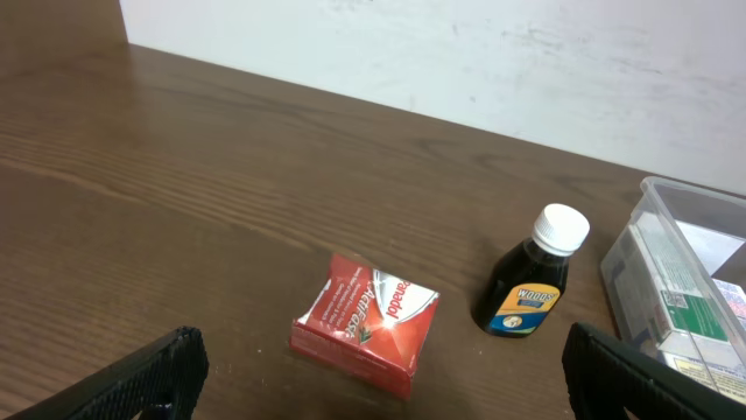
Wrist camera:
The small dark bottle at 525,291 would linger in the frame longest under a pan in which direction, left or right?
1. right 2. left
-> 1.
If the photo were read like a map with north at the top, which of the small dark bottle at 525,291 or the white cap at 561,226 would be further north?
1. the small dark bottle 2. the white cap
-> 2.
Would rotating the camera to the left push the small dark bottle at 525,291 further from the centre of view?
1. yes 2. no
-> 1.
For a product photo, which of the red box at 361,330 or the white cap at 561,226 would fit in the smaller light tent?
1. the red box 2. the white cap
-> 2.
If both were moved onto an empty tray, which would take up less of its surface, the red box at 361,330 or the white cap at 561,226?
1. the red box 2. the white cap
-> 2.
